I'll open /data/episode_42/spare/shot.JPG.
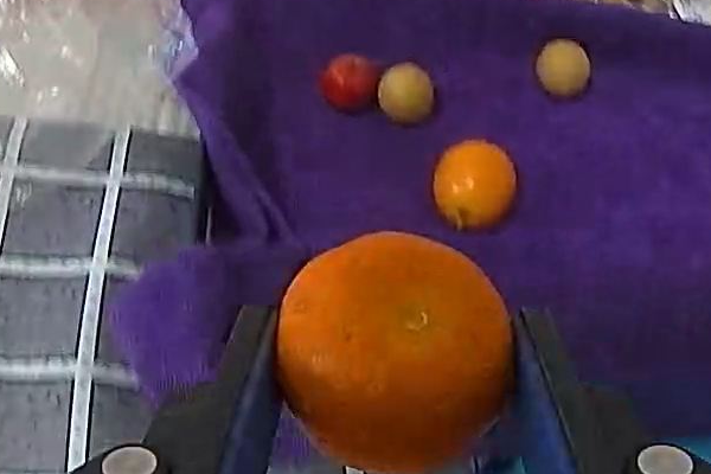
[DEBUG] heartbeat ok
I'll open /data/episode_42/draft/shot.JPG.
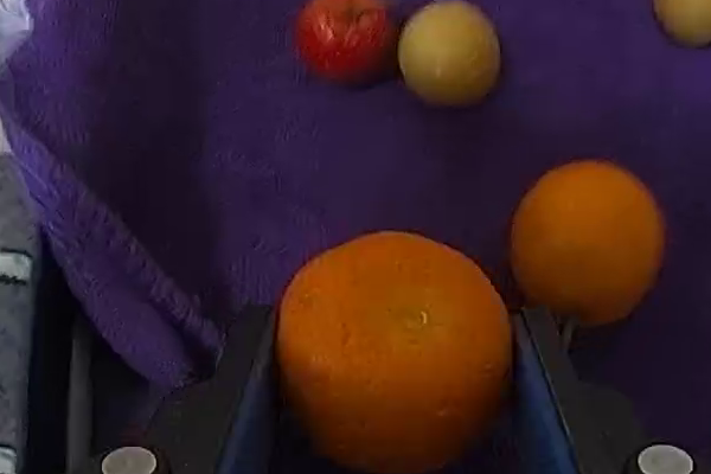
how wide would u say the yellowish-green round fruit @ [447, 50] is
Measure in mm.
24 mm.
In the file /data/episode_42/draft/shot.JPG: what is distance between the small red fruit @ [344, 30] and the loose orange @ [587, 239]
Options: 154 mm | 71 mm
71 mm
